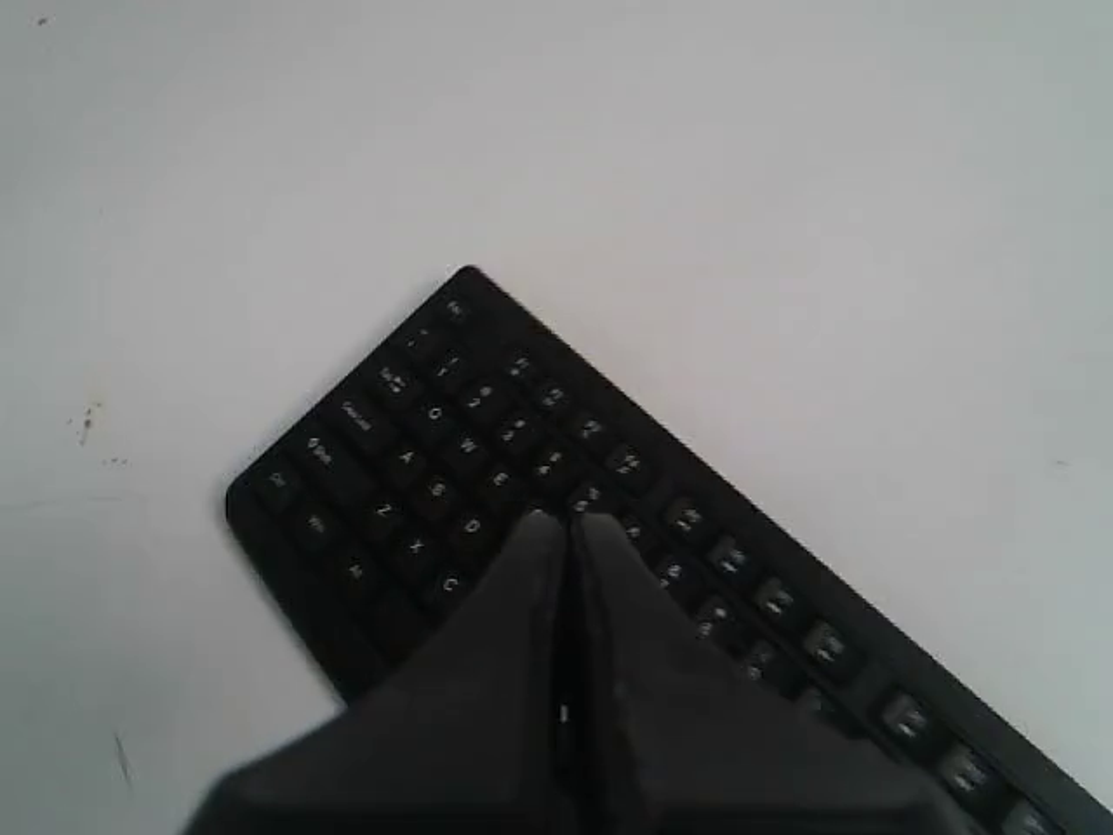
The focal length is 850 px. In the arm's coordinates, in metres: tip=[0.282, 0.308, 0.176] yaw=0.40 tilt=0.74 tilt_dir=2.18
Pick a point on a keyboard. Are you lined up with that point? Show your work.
Keyboard: at (437, 420)
Going straight down, the gripper lands at: (652, 674)
Offset right in the image ≈ -0.077 m
Offset up in the image ≈ 0.089 m
Image right, in the arm's axes = (cos(yaw), sin(yaw)) = (cos(0.40), sin(0.40)) = (0.921, 0.389)
Image up, in the arm's axes = (-sin(yaw), cos(yaw)) = (-0.389, 0.921)
Move = offset right × image right + offset up × image up = -0.077 × (0.921, 0.389) + 0.089 × (-0.389, 0.921) = (-0.106, 0.052) m
New position = tip + move = (0.282, 0.308) + (-0.106, 0.052) = (0.176, 0.360) m
Length of the move = √((-0.106)² + 0.052²) = 0.118 m
Lined up (within 0.02 m)? 0.118 ≥ 0.02, so no
